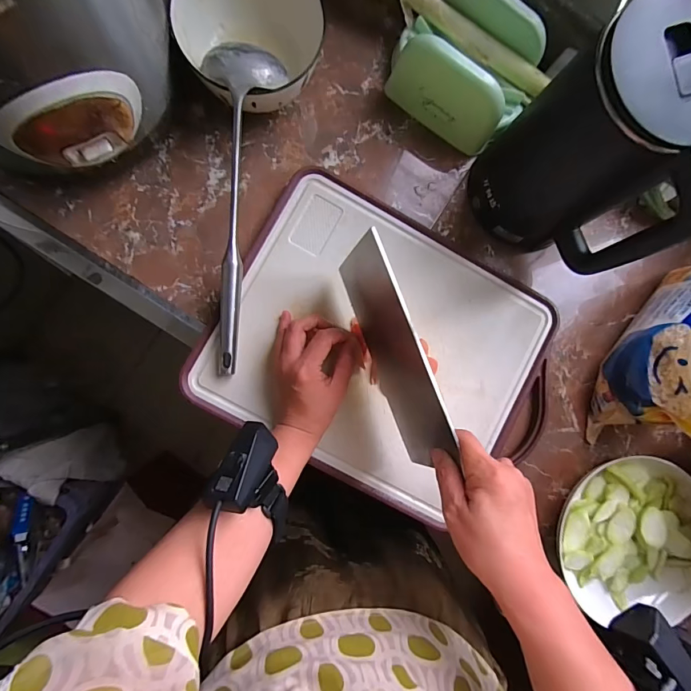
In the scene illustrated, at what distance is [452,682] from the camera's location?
29.9cm

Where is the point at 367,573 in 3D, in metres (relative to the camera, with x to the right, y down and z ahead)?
(0.021, 0.218, 0.374)

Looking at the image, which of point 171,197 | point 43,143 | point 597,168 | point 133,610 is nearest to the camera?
point 133,610

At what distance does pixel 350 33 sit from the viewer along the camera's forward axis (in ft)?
1.57

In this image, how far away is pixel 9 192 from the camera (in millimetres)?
431

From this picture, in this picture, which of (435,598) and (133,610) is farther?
(435,598)

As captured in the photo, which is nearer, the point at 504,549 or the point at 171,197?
the point at 504,549

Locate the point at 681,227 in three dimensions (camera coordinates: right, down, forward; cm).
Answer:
(27.2, -9.6, 31.6)

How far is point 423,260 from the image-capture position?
0.46 metres

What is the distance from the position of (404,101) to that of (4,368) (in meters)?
1.29

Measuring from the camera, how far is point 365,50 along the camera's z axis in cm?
48.1

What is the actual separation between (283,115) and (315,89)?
50 mm

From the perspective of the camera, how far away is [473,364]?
0.47m

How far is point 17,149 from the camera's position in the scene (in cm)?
34.2

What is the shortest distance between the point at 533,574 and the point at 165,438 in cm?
126.1

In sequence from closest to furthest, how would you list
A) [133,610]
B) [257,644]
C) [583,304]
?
[133,610] → [257,644] → [583,304]

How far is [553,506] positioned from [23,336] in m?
1.41

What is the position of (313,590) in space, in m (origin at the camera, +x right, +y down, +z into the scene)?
(-0.029, 0.216, 0.346)

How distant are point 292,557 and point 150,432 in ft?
3.40

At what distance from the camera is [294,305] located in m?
0.44

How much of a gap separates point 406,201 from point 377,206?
4.3 cm

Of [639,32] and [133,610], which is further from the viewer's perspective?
[639,32]

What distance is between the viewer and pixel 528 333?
18.73 inches
